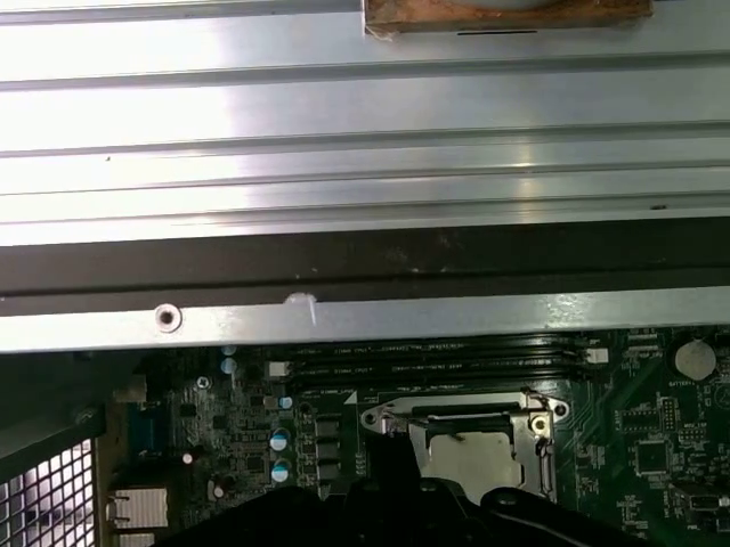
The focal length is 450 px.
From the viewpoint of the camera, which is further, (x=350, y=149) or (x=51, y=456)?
(x=350, y=149)

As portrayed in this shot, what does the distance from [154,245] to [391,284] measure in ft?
0.133

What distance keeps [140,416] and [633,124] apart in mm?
304

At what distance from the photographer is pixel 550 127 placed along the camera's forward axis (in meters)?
0.253

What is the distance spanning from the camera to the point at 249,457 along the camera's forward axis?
223 millimetres

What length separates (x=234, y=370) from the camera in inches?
8.79

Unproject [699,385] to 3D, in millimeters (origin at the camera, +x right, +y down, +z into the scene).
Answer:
(169, 54, 224)

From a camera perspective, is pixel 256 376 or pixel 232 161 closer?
pixel 256 376

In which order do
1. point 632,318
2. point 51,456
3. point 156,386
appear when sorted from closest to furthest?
1. point 632,318
2. point 51,456
3. point 156,386

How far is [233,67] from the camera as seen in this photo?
0.252 meters

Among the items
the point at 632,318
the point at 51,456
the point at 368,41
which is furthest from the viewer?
the point at 368,41

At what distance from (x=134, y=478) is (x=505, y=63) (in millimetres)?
284

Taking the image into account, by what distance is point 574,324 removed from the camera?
76 millimetres

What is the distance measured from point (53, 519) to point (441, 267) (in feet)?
0.579

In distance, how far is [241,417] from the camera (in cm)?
22.4

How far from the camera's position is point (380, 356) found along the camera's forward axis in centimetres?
22.3

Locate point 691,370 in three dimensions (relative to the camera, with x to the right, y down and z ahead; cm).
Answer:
(16.0, 4.5, 21.8)

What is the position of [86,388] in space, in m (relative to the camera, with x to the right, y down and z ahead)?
(-0.092, 0.036, 0.149)

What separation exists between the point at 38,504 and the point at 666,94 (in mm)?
352

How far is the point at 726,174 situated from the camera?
0.256m

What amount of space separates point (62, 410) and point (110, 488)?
70 millimetres

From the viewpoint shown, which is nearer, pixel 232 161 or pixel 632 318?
pixel 632 318

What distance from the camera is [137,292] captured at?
0.252 feet
